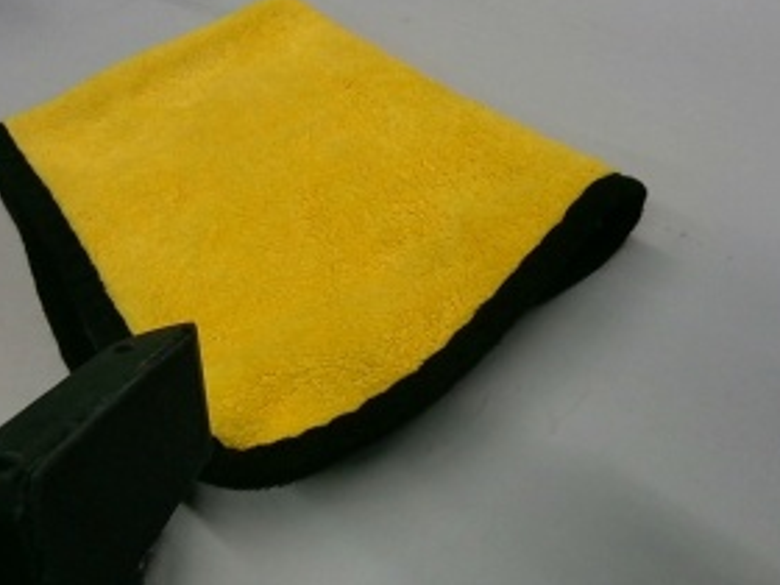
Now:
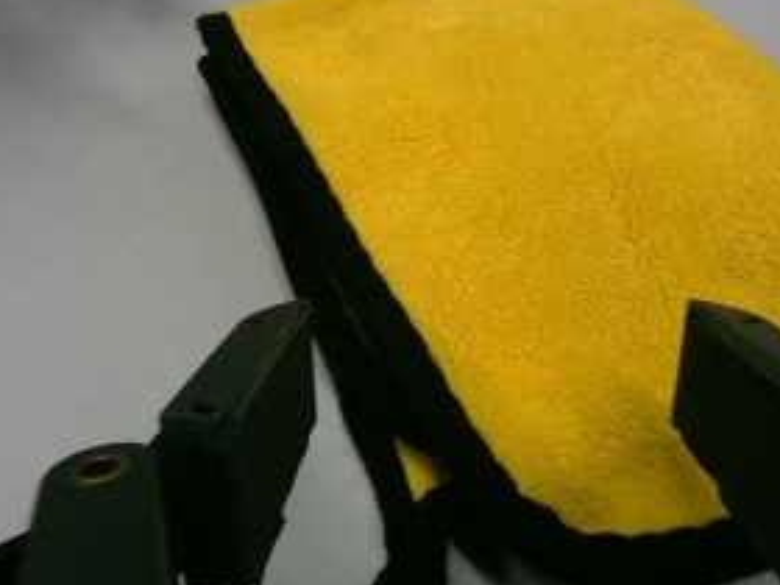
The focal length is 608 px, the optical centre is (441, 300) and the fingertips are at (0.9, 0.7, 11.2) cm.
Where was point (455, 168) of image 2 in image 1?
[183, 209]
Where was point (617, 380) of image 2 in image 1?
[281, 336]
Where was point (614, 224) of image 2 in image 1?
[300, 226]
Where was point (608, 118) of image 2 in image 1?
[307, 149]
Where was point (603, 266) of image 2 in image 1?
[288, 258]
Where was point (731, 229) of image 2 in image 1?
[388, 212]
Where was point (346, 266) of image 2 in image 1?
[84, 297]
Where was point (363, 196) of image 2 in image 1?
[107, 244]
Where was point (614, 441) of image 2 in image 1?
[266, 378]
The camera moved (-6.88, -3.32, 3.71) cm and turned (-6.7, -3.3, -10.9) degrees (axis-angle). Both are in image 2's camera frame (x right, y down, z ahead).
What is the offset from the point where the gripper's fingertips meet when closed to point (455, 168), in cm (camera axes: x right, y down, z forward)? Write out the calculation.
Match in image 1: (183, 209)
Lens distortion: small
Without the rotation = (183, 209) rotated by (6.7, 3.3, 10.9) degrees = (245, 93)
Shift in x = 245 − 455 = -210 px
Pixels from centre = 245 − 441 = -196 px
Depth = (focal length × move right − pixels from centre × move ahead) / shift = (608 × (-6.88) − (-196) × 3.71) / (-210) = (-4183.04 − (-727.16)) / (-210) = -3455.88 / (-210) = 16.5 cm
Right of the camera = (x − centre x) × depth / focal length = (455 − 441) × 16.5 / 608 = 0.4 cm
Down from the camera = (y − centre y) × depth / focal length = (168 − 300) × 16.5 / 608 = -3.6 cm
From the fingertips = (right, down, depth) − fingertips = (0.4, -3.6, 16.5) − (0.9, 0.7, 11.2) = (-0.5, -4.3, 5.3) cm
Would closing now pinch that exact spot? no
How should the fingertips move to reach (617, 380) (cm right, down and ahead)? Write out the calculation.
Match in image 1: (281, 336)
Lens distortion: small
Without the rotation = (281, 336) rotated by (6.7, 3.3, 10.9) degrees = (320, 238)
Shift in x = 320 − 617 = -297 px
Pixels from centre = 320 − 441 = -121 px
Depth = (focal length × move right − pixels from centre × move ahead) / shift = (608 × (-6.88) − (-121) × 3.71) / (-297) = (-4183.04 − (-448.91)) / (-297) = -3734.13 / (-297) = 12.6 cm
Right of the camera = (x − centre x) × depth / focal length = (617 − 441) × 12.6 / 608 = 3.6 cm
Down from the camera = (y − centre y) × depth / focal length = (380 − 300) × 12.6 / 608 = 1.7 cm
From the fingertips = (right, down, depth) − fingertips = (3.6, 1.7, 12.6) − (0.9, 0.7, 11.2) = (2.7, 1.0, 1.4) cm
Would closing now pinch that exact spot? maybe
